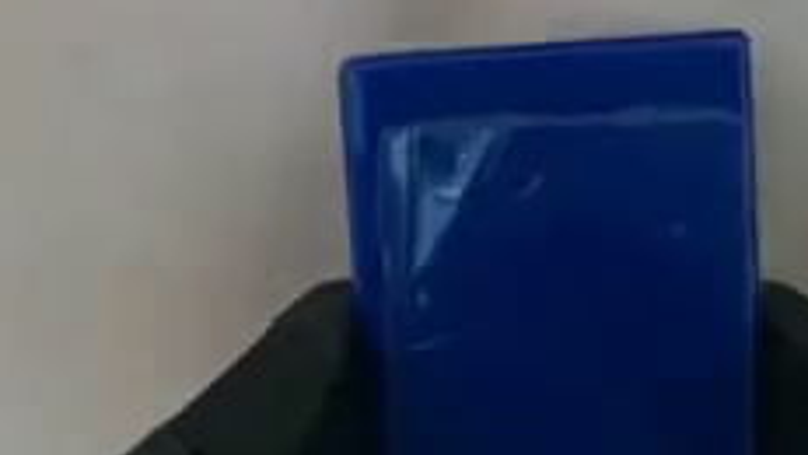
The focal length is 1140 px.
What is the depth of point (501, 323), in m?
0.087
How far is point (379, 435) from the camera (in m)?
0.088
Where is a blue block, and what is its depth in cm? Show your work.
Position in the image: (547, 159)
Edges: (383, 399), (753, 384)
Size in the image = √((753 − 383)² + (399 − 384)²) = 370 px
Actual size ≈ 2.9 cm
Depth = focal length × actual size ÷ size in the image = 1140 × 2.9 ÷ 370 = 8.9 cm
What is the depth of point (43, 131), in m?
0.118
